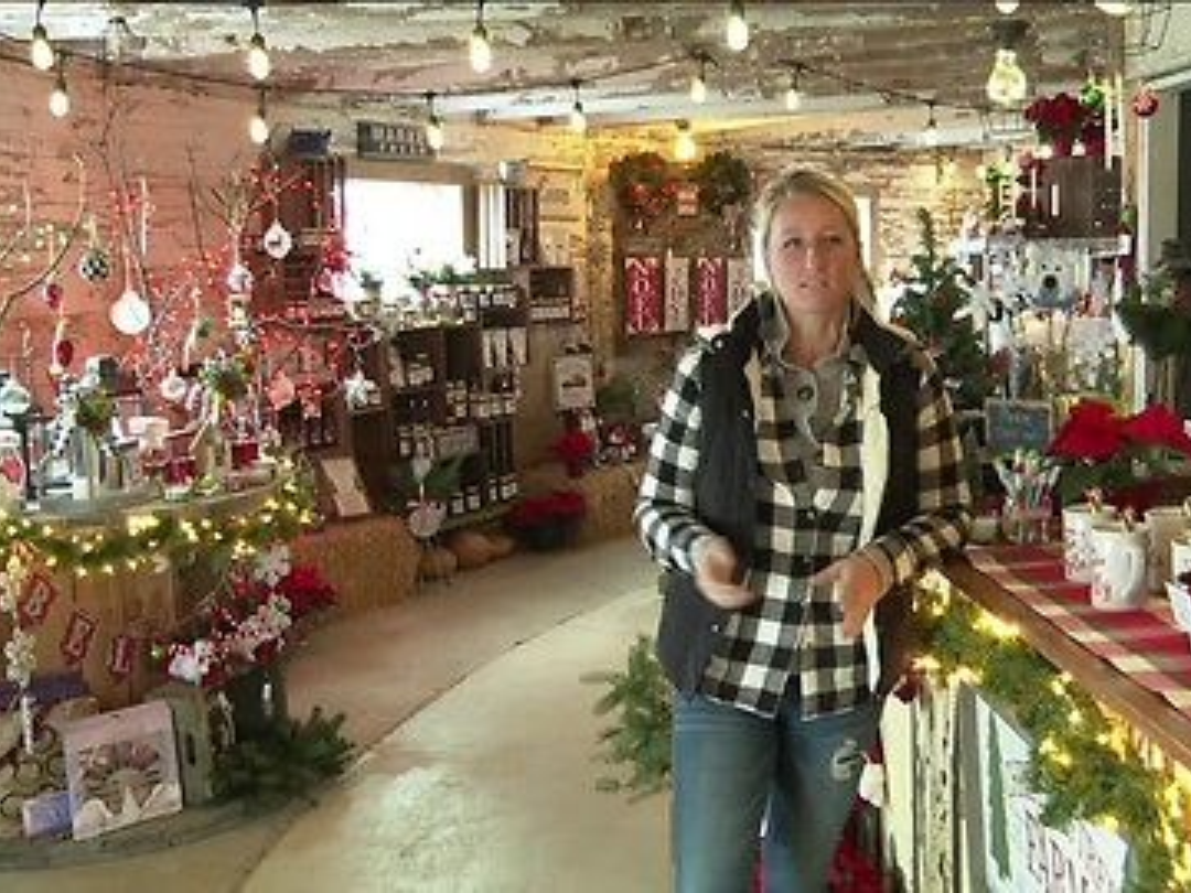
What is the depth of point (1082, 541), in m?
2.199
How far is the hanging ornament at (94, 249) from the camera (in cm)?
477.0
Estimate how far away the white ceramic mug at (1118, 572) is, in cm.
204.5
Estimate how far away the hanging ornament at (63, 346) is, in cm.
428.3
